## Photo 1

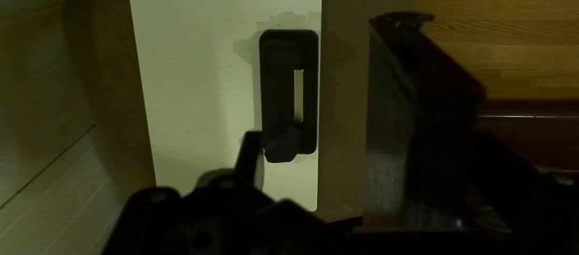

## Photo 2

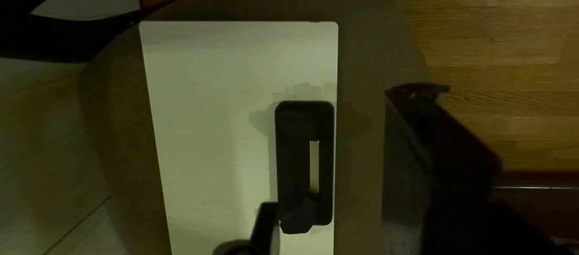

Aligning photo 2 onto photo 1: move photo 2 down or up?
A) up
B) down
A
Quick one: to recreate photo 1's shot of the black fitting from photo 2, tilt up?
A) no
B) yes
A
